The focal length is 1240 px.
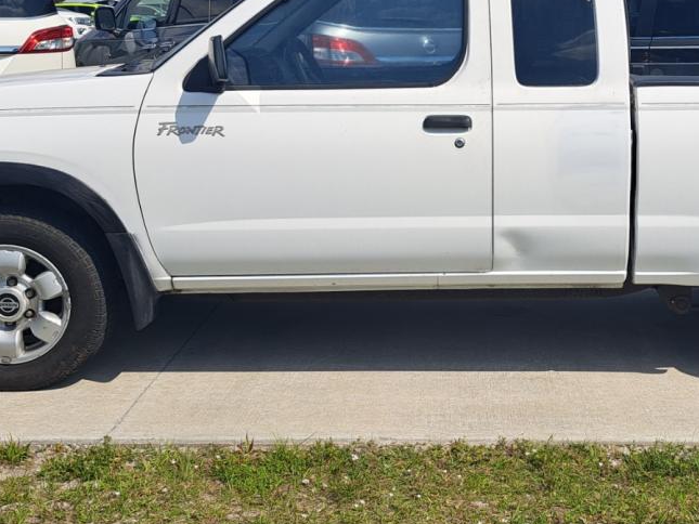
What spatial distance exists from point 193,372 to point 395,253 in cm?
113

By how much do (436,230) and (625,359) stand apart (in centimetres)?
123

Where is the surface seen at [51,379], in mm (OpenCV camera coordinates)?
(-1228, 481, 5387)

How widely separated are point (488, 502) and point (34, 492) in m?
1.51

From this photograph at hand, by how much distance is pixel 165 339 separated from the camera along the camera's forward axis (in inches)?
244

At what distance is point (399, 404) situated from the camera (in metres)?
5.12

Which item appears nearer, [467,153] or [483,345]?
[467,153]

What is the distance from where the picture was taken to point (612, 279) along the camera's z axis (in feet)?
16.8

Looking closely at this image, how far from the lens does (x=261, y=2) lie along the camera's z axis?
509cm

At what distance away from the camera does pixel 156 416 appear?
508cm

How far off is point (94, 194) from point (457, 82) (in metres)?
1.54

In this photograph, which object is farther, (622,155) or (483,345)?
(483,345)

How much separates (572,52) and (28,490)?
8.59 ft

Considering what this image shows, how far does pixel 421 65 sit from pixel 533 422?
4.95 feet

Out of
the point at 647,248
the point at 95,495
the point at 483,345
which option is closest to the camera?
the point at 95,495

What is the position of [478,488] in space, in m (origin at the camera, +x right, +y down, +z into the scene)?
(0.43, 0.76, 4.19)

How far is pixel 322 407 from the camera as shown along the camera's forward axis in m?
5.11

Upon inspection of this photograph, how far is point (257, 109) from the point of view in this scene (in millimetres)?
5053

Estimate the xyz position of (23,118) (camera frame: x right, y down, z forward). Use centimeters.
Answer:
(-132, -59, 520)

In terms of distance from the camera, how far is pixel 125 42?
13039 mm

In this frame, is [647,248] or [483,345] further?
[483,345]

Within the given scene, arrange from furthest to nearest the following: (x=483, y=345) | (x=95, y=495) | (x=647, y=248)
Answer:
(x=483, y=345), (x=647, y=248), (x=95, y=495)

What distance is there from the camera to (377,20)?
5156 mm
